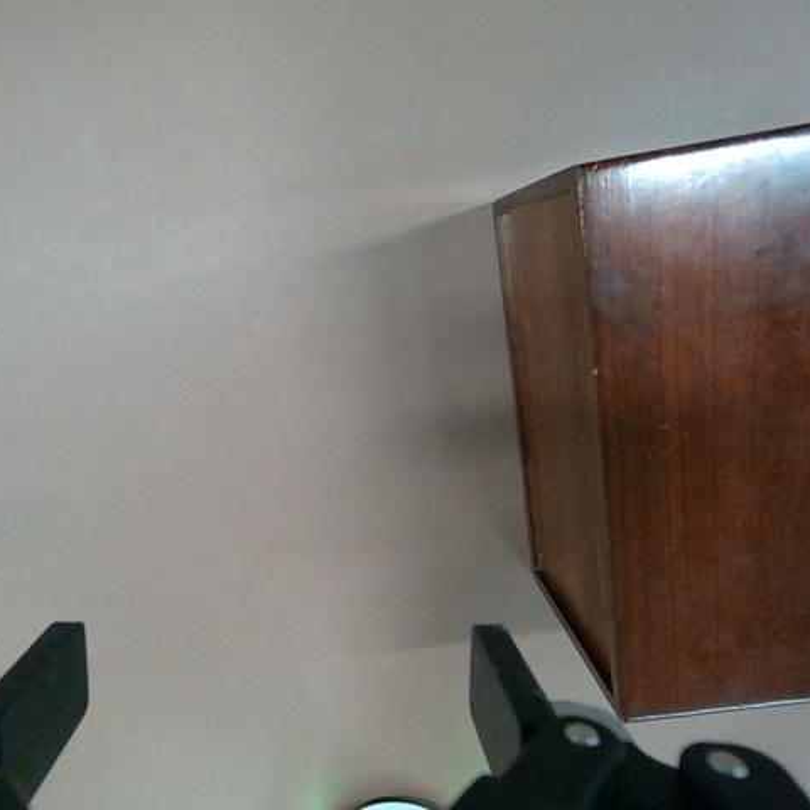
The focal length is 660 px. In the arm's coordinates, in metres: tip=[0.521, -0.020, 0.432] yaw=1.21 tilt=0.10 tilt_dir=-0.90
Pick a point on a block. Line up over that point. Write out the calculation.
Block: at (679, 279)
Where the gripper would land: (334, 395)
Error right in the image ~ 0.197 m
Error up in the image ~ 0.095 m
Image right, in the arm's axes = (cos(yaw), sin(yaw)) = (cos(1.21), sin(1.21)) = (0.353, 0.936)
Image up, in the arm's axes = (-sin(yaw), cos(yaw)) = (-0.936, 0.353)
Move = error right * image right + error up * image up = 0.197 * (0.353, 0.936) + 0.095 * (-0.936, 0.353) = (-0.019, 0.218) m
Target = tip + move = (0.521, -0.020) + (-0.019, 0.218) = (0.502, 0.198) m
Distance to move = sqrt((-0.019)**2 + 0.218**2) = 0.219 m
Lined up before the move (within 0.02 m)? 0.219 >= 0.02, so no
